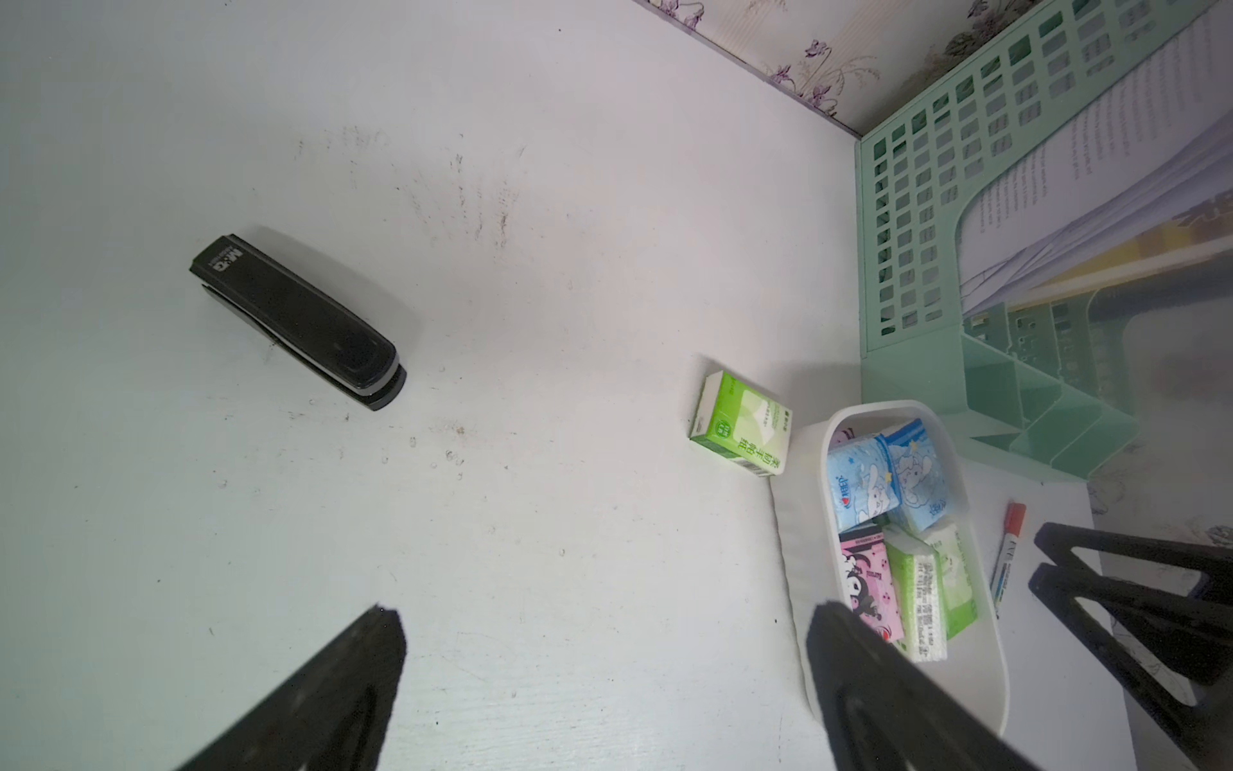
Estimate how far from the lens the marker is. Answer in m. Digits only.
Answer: 0.49
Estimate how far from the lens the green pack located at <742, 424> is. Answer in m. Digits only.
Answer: 0.33
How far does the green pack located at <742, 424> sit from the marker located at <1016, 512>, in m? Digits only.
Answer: 0.42
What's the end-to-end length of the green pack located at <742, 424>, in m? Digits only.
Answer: 0.08
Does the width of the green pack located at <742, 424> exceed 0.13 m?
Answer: no
